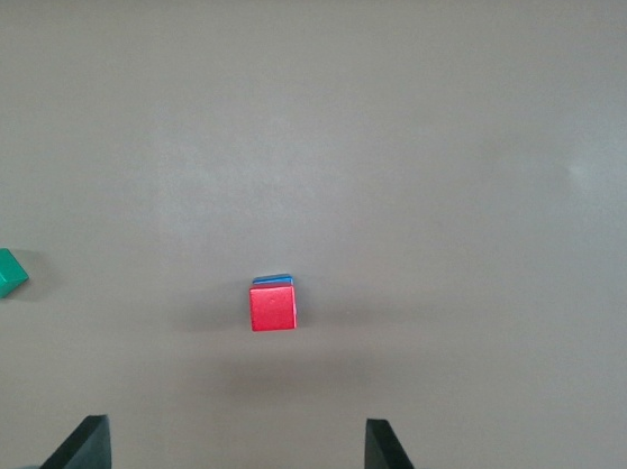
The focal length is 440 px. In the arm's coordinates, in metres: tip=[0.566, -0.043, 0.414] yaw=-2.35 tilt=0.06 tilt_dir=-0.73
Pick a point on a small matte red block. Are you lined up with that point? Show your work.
Small matte red block: at (273, 312)
Where the gripper would land: (259, 308)
Error right in the picture: about 0.016 m
Error up in the picture: about -0.004 m
Picture right, in the arm's axes = (cos(yaw), sin(yaw)) = (cos(-2.35), sin(-2.35)) = (-0.703, -0.711)
Picture up, in the arm's axes = (-sin(yaw), cos(yaw)) = (0.711, -0.703)
Move = error right * picture right + error up * picture up = 0.016 * (-0.703, -0.711) + (-0.004) * (0.711, -0.703) = (-0.014, -0.009) m
Goal = tip + move = (0.566, -0.043) + (-0.014, -0.009) = (0.552, -0.052) m
Length of the move = sqrt((-0.014)^2 + (-0.009)^2) = 0.017 m
Lined up (within 0.02 m)? 0.017 < 0.02, so yes
